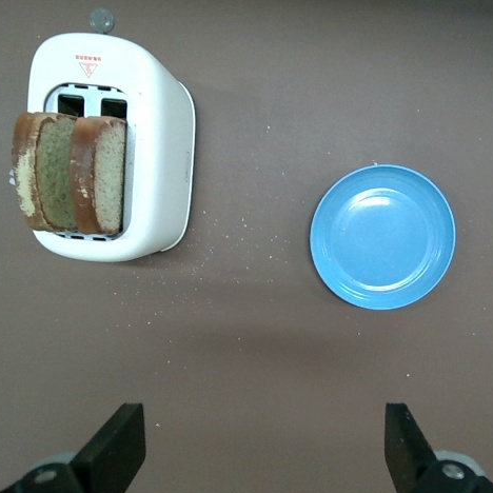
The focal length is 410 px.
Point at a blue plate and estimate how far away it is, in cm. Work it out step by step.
Pixel: (383, 223)
Edges: (311, 237), (455, 237)
Size in the image = 455 − 311 = 144 px
Real size ≈ 19.8 cm
Distance = focal length × real size / size in the image = 410 × 19.8 / 144 = 56.4 cm
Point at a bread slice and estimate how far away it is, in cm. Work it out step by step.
Pixel: (97, 141)
Edges: (94, 232), (99, 117)
Size in the image = √((99 − 94)² + (232 − 117)²) = 115 px
Real size ≈ 9.7 cm
Distance = focal length × real size / size in the image = 410 × 9.7 / 115 = 34.6 cm
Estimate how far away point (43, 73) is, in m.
0.384
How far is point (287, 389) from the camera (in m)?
0.605
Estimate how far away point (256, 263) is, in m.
0.578
